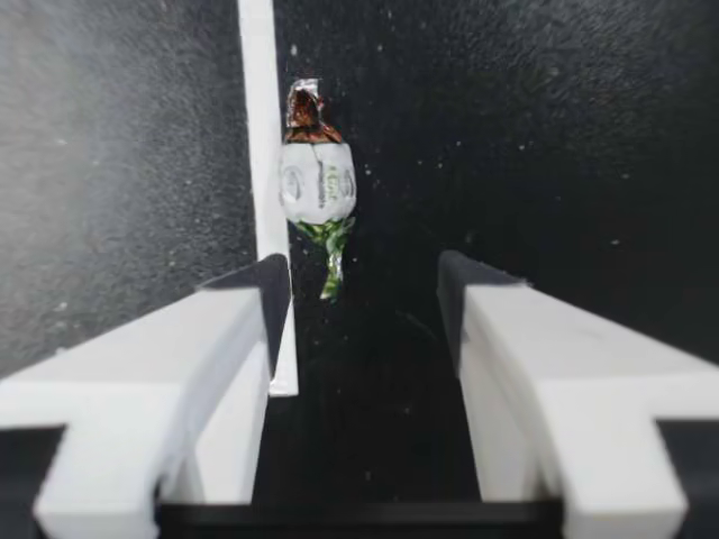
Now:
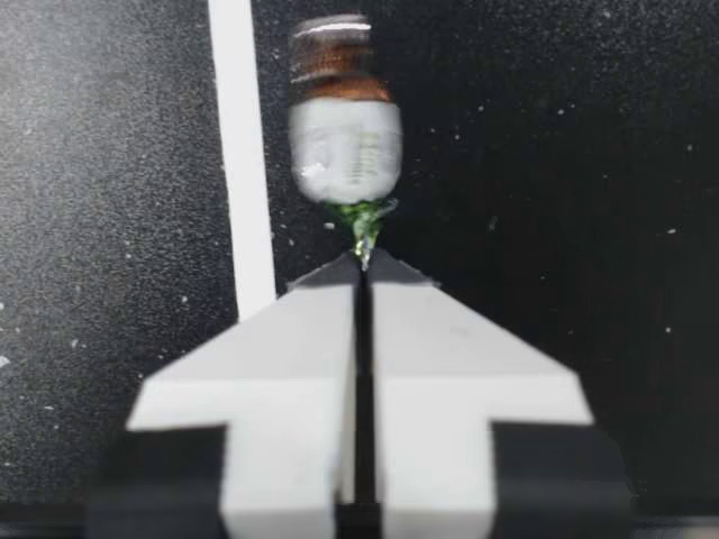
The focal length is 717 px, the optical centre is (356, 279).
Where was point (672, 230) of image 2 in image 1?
[615, 241]
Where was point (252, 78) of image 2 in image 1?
[276, 121]
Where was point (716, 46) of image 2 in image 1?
[640, 97]
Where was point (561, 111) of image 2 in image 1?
[521, 148]
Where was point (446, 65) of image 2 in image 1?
[429, 112]
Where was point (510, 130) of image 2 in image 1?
[481, 163]
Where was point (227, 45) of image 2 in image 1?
[257, 96]
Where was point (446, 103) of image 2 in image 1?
[430, 142]
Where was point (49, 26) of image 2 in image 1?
[118, 81]
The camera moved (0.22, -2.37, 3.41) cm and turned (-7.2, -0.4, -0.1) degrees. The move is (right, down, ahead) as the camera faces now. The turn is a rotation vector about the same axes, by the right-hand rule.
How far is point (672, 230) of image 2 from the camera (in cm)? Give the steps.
Match in image 1: (615, 241)
Lens distortion: small
With the camera's turn undone = (615, 241) rotated by (7.2, 0.4, 0.1) degrees = (625, 150)
Disparity in y = 150 - 230 = -80 px
Pixels from centre = 150 - 279 = -129 px
Depth = (focal length * move down - pixels from centre * move ahead) / disparity = (717 * (-2.37) - (-129) * 3.41) / (-80) = (-1699.29 - (-439.89)) / (-80) = -1259.4 / (-80) = 15.7 cm
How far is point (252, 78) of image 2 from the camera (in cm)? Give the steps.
Match in image 1: (276, 121)
Lens distortion: small
With the camera's turn undone = (276, 121) rotated by (7.2, 0.4, 0.1) degrees = (279, 23)
Disparity in y = 23 - 78 = -55 px
Pixels from centre = 23 - 279 = -256 px
Depth = (focal length * move down - pixels from centre * move ahead) / disparity = (717 * (-2.37) - (-256) * 3.41) / (-55) = (-1699.29 - (-872.96)) / (-55) = -826.33 / (-55) = 15.0 cm
